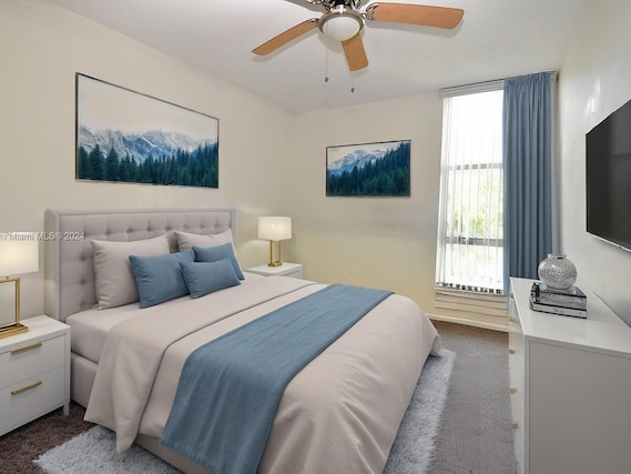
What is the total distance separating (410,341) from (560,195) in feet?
7.19

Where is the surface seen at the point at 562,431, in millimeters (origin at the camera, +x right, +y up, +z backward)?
(952, -749, -1352)

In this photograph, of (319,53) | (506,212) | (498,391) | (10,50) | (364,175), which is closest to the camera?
(10,50)

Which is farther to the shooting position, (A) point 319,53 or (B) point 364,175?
(B) point 364,175

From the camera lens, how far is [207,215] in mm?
3321

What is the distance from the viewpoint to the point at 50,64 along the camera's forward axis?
2.20 m

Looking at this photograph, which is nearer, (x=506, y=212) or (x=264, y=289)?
(x=264, y=289)

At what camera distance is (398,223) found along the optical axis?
415 cm

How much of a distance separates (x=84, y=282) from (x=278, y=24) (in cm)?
232

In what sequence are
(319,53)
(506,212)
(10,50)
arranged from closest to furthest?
(10,50)
(319,53)
(506,212)

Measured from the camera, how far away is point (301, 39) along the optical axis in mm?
2678

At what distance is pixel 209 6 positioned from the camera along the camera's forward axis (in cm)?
225

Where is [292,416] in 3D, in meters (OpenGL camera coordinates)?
(-0.09, -0.70, -1.32)

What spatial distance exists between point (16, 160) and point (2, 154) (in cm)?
7

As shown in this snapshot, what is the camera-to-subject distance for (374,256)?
4317mm

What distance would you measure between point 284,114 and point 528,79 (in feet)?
9.03

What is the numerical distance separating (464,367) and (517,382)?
1.05 metres

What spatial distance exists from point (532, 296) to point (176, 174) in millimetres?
2859

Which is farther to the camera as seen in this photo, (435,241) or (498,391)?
(435,241)

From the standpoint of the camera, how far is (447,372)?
2.68 metres

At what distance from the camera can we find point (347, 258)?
14.8ft

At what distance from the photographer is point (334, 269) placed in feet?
15.1

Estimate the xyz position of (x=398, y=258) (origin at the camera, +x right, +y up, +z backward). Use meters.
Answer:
(1.00, -0.26, -4.17)
